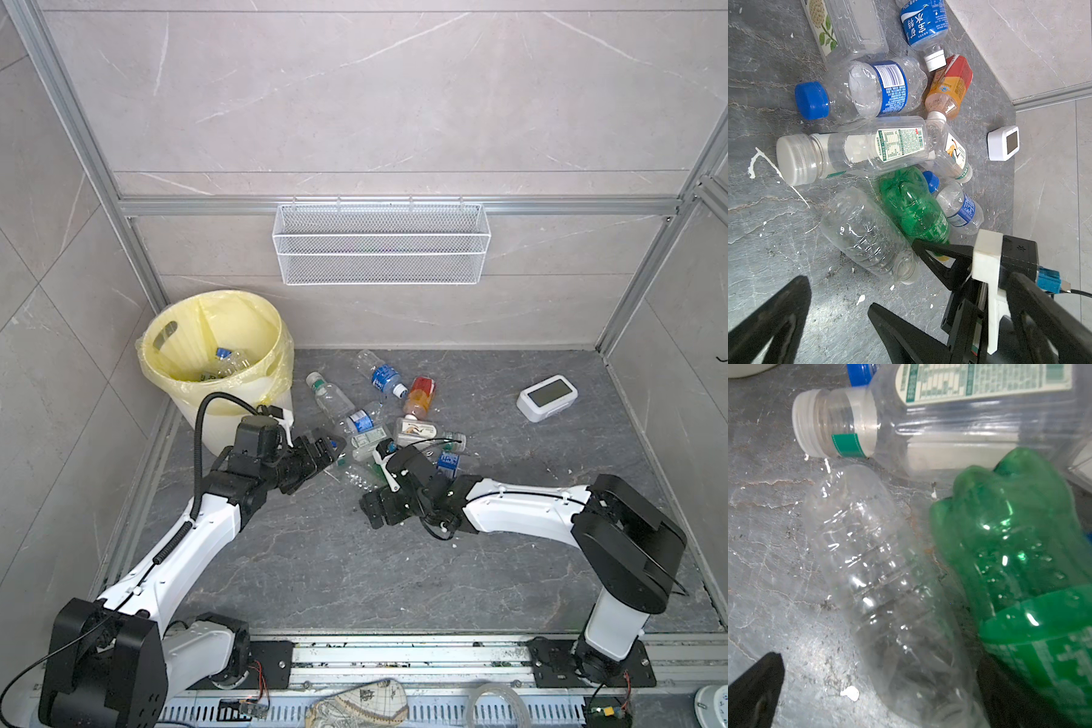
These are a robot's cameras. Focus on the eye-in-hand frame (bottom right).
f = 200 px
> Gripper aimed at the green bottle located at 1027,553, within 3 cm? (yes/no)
no
